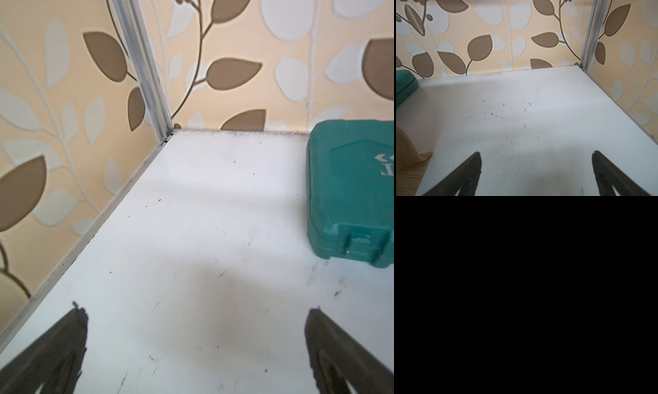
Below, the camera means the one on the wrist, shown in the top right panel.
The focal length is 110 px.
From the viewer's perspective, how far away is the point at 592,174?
0.169 m

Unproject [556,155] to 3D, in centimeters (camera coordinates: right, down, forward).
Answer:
(5.3, 9.6, 19.6)

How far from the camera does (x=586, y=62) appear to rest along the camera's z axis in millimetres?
452

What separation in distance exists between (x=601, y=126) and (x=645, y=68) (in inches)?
7.20

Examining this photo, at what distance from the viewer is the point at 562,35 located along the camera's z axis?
1.344 feet

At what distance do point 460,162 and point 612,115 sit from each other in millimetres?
329

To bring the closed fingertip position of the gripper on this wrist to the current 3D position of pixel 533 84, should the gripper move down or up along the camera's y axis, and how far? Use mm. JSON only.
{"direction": "up", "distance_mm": 94}

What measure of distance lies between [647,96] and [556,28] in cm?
33.6

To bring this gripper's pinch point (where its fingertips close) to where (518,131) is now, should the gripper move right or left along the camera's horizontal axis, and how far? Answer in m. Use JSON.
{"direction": "left", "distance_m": 0.026}

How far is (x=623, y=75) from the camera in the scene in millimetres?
313

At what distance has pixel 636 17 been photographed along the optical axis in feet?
0.846

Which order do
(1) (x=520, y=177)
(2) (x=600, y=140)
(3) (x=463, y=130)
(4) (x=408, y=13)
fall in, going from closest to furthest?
(1) (x=520, y=177), (2) (x=600, y=140), (3) (x=463, y=130), (4) (x=408, y=13)

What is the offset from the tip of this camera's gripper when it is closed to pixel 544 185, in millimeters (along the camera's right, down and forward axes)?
(19, 74, 70)

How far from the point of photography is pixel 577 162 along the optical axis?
7.21 inches

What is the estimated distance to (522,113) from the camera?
0.276m

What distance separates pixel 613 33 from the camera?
0.329 m

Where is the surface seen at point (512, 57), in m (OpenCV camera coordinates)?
(-0.058, -0.153, 0.449)

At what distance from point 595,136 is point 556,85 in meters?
0.181

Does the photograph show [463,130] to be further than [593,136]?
Yes

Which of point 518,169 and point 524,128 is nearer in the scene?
point 518,169

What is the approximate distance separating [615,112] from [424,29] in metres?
0.614

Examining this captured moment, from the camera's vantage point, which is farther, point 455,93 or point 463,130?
point 455,93

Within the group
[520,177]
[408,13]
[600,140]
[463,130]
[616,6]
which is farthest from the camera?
[408,13]

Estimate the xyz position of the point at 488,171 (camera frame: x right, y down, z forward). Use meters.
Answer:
(-0.063, 0.113, 0.188)

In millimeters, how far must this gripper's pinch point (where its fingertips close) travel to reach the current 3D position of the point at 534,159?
111

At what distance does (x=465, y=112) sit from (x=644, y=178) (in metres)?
0.375

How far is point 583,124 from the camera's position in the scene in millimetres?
238
